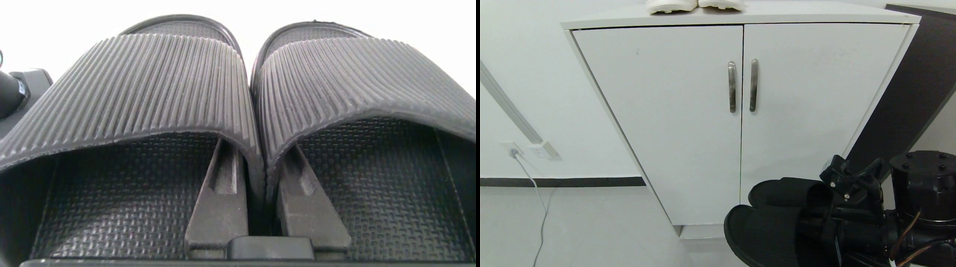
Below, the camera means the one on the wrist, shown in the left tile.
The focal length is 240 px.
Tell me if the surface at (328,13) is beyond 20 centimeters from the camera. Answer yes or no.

Yes.

